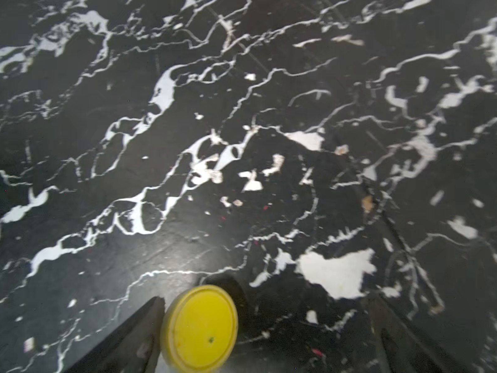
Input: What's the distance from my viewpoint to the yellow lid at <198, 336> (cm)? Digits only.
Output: 8.3
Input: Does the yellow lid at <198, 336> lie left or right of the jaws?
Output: left
